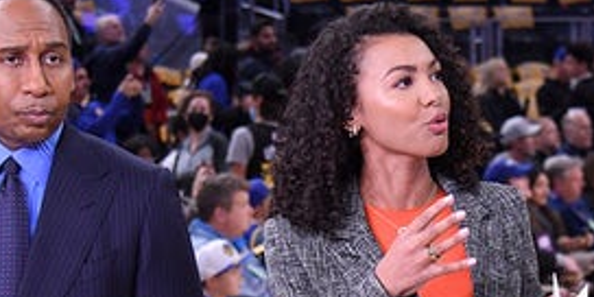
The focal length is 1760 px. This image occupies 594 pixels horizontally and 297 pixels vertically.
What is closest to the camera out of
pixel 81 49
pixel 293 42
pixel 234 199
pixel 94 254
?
pixel 94 254

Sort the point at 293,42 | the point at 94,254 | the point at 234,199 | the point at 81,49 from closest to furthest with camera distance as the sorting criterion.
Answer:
the point at 94,254, the point at 234,199, the point at 81,49, the point at 293,42

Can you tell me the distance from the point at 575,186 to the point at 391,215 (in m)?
7.19

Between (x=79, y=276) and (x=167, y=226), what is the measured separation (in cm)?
17

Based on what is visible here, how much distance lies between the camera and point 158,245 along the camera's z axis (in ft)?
9.14

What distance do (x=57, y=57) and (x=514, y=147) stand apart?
7608mm

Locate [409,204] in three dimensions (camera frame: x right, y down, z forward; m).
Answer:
(0.19, 0.09, 2.95)

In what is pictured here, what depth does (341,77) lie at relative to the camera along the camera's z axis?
296 cm

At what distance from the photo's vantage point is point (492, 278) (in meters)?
2.86

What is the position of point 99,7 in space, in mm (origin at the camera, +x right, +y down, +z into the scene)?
(-1844, -1313, 16572)

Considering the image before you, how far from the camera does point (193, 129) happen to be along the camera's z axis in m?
9.69

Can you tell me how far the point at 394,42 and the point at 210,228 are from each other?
4.29 metres

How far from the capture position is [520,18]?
17863mm

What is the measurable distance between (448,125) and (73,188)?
66 cm

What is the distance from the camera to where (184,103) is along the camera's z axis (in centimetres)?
987

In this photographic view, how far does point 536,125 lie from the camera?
10.6 m

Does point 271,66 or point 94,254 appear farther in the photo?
point 271,66

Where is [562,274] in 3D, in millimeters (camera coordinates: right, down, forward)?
(1302, 615, 8573)

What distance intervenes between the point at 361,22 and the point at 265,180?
20.5 feet

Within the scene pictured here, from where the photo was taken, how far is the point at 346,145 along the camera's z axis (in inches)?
116

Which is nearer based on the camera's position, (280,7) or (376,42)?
(376,42)

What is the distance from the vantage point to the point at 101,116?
34.4ft

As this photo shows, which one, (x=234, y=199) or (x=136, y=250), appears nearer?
(x=136, y=250)
